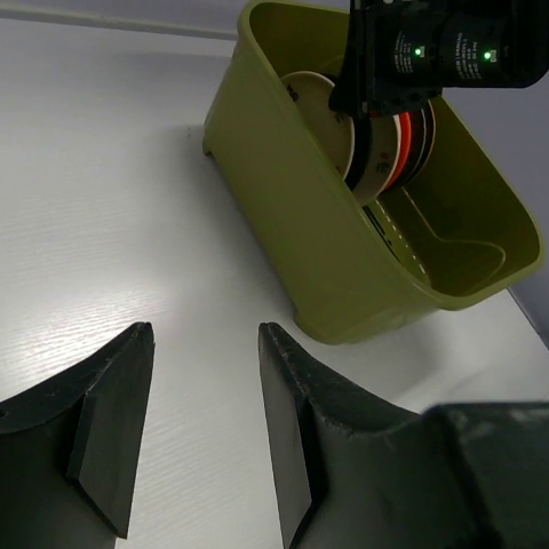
How far left or right should I steer the arm to line up with the beige plate at (308, 88)?

0.098 m right.

how far forward along the gripper's axis is the beige plate at (308, 88) relative to the finger tips

0.371 m.

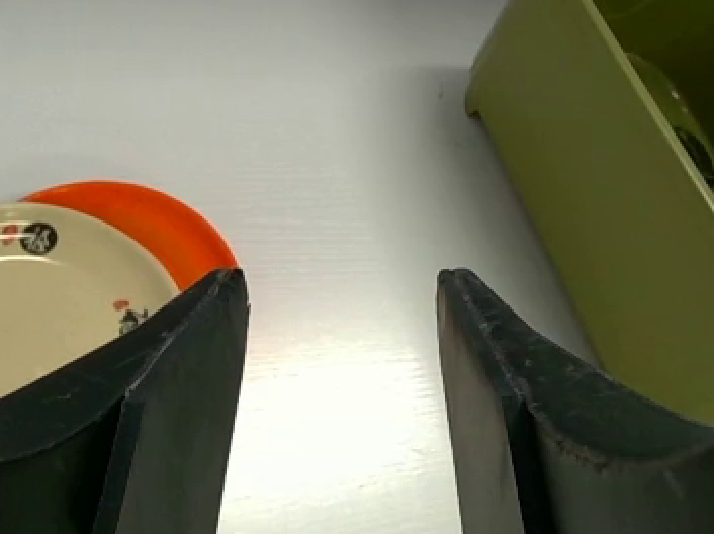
How far left or right should I steer the arm to line up with the orange-red plate at (176, 235)?

0.097 m left.

how far forward along the gripper's axis is the orange-red plate at (176, 235) relative to the finger tips

0.171 m.

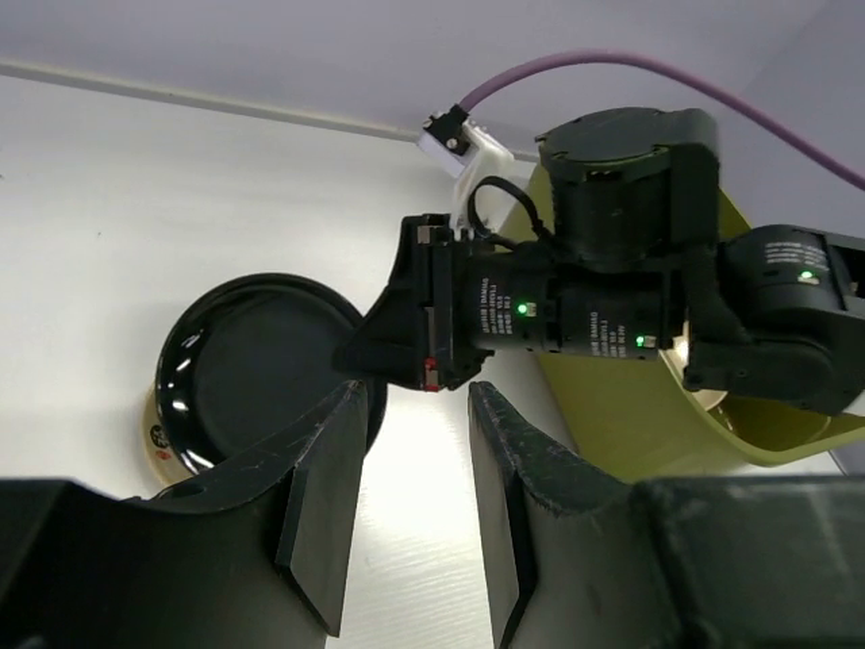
How far left or right should I steer the arm to line up with the black plate at (245, 358)?

0.117 m left.

how far forward along the gripper's axis is the black plate at (245, 358) relative to the finger tips

0.120 m.

